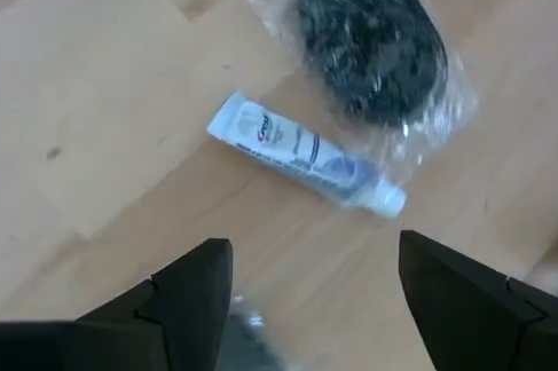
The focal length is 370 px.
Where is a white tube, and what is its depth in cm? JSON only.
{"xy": [305, 157], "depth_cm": 16.4}
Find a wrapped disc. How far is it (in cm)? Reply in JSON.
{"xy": [372, 38], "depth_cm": 19.1}
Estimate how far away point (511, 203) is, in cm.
22.4
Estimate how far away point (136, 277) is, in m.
0.169
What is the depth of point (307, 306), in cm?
19.2
